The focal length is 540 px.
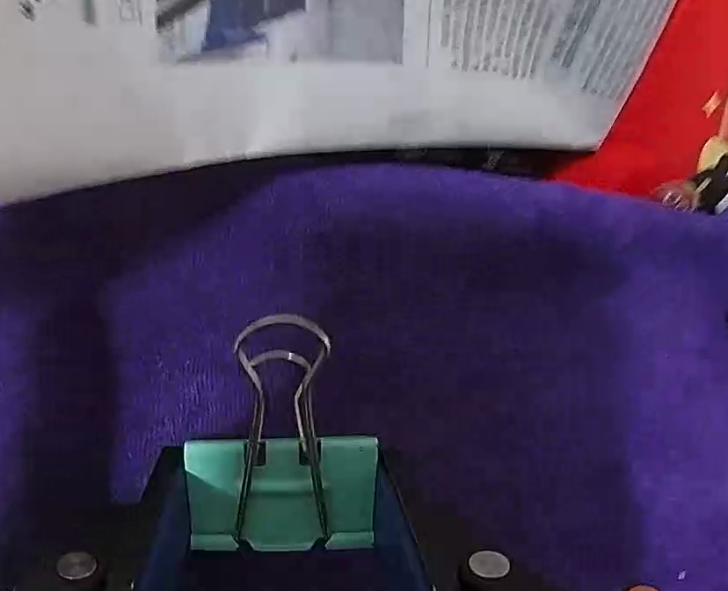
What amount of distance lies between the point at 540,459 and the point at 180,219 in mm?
121

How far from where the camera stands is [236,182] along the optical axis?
0.134m

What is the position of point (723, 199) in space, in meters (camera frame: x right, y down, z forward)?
(0.162, -0.044, 0.200)

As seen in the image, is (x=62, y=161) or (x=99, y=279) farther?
(x=99, y=279)

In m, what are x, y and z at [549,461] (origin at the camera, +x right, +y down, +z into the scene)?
(0.056, 0.048, 0.148)

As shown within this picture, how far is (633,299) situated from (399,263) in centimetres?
10.1

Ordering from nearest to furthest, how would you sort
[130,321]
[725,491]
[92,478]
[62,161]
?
[62,161]
[92,478]
[130,321]
[725,491]

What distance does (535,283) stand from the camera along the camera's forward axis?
0.580ft

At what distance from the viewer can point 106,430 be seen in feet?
0.378

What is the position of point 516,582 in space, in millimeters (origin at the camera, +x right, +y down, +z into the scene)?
(25, 44, 73)

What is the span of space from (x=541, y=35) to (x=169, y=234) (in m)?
0.119

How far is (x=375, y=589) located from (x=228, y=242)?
9.6 centimetres

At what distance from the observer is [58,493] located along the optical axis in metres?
0.092

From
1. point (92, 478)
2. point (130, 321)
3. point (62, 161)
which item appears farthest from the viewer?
point (130, 321)

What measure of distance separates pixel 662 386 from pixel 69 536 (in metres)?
0.193

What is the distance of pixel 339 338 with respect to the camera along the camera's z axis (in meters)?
0.150

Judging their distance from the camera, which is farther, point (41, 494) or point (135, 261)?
point (135, 261)

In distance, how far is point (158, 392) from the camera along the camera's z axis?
12.7 cm

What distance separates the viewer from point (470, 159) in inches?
6.50

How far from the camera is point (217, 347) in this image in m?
0.137

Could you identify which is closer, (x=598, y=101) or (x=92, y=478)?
(x=92, y=478)

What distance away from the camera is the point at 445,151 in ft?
0.508

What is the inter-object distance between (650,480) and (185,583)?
0.476 ft
